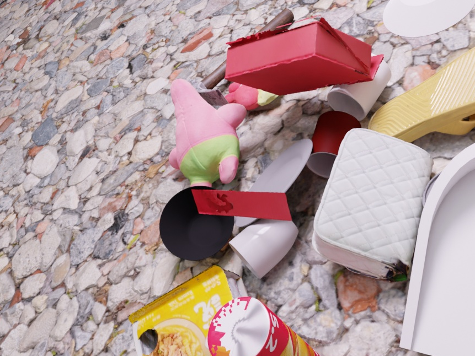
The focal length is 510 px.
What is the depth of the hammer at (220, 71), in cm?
104.4
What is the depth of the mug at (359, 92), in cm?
87.1
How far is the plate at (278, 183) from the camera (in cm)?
80.0
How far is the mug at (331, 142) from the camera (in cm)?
80.1
